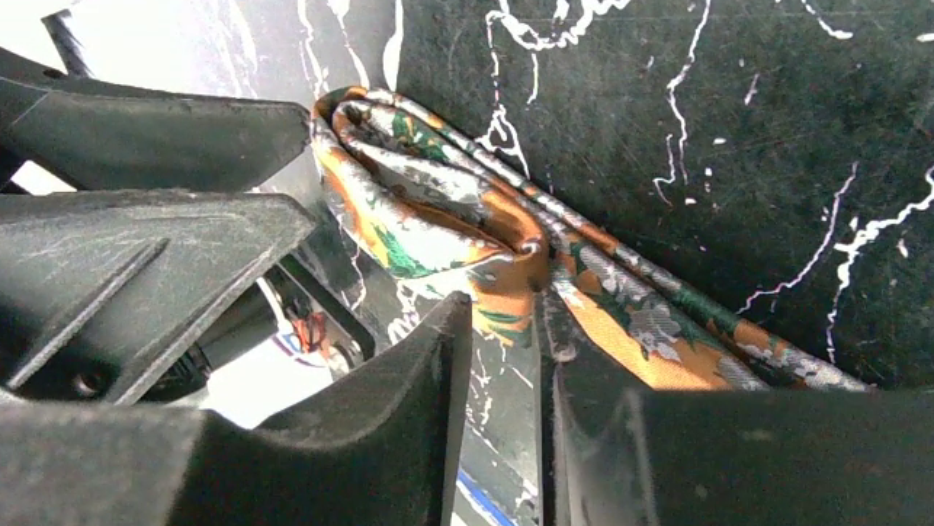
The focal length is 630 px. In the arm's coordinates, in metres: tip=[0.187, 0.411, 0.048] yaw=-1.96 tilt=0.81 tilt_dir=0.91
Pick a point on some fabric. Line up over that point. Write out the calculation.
Fabric: pixel (442, 214)
Spot straight below the gripper: (514, 291)
Offset right in the picture ≈ -0.030 m
Offset up in the picture ≈ 0.006 m
Picture right, in the arm's axes = (cos(yaw), sin(yaw)) = (cos(-1.96), sin(-1.96)) = (-0.379, -0.925)
Picture up, in the arm's axes = (-sin(yaw), cos(yaw)) = (0.925, -0.379)
Move = offset right × picture right + offset up × picture up = -0.030 × (-0.379, -0.925) + 0.006 × (0.925, -0.379) = (0.017, 0.025) m
Goal = tip + move = (0.187, 0.411) + (0.017, 0.025) = (0.204, 0.436) m
Length of the move = √(0.017² + 0.025²) = 0.030 m
Already lined up (within 0.02 m)? 0.030 ≥ 0.02, so no
